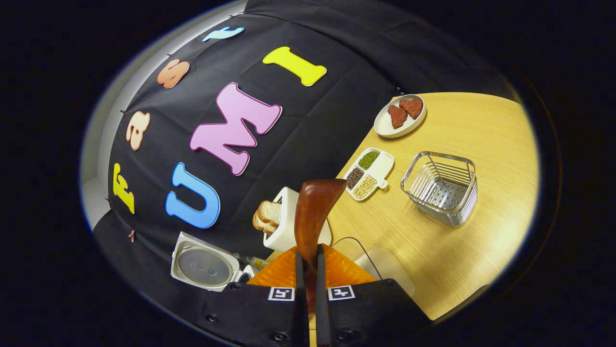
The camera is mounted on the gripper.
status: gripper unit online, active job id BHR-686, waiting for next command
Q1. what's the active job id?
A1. the active job id is BHR-686.

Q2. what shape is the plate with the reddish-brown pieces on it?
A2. round or oval

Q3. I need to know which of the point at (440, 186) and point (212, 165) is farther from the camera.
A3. point (212, 165)

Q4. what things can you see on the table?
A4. a wire basket, plates of food, sliced bread

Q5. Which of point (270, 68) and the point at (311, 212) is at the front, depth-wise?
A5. the point at (311, 212)

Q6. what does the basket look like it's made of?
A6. shiny metal wire

